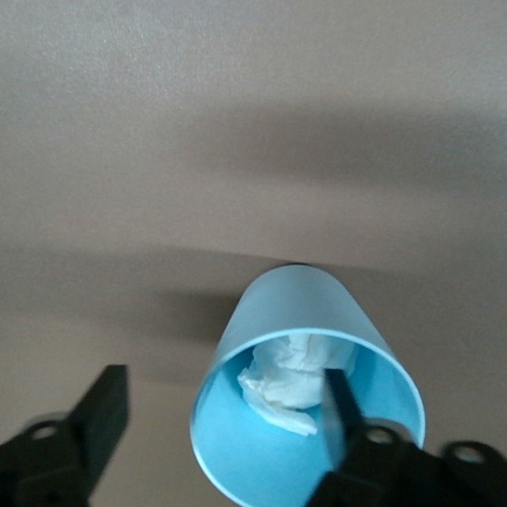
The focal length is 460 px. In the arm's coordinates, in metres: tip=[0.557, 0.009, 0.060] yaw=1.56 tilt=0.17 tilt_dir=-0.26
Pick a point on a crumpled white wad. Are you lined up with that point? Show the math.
Crumpled white wad: at (285, 382)
Where the gripper would land: (231, 359)
Gap right in the image ≈ 0.023 m
Gap up in the image ≈ -0.006 m
Image right, in the arm's axes = (cos(yaw), sin(yaw)) = (cos(1.56), sin(1.56)) = (0.011, 1.000)
Image up, in the arm's axes = (-sin(yaw), cos(yaw)) = (-1.000, 0.011)
Move = gap right × image right + gap up × image up = 0.023 × (0.011, 1.000) + (-0.006) × (-1.000, 0.011) = (0.006, 0.023) m
Goal = tip + move = (0.557, 0.009) + (0.006, 0.023) = (0.563, 0.032) m
Distance to move = √(0.006² + 0.023²) = 0.024 m
Lined up (within 0.02 m)? 0.024 ≥ 0.02, so no
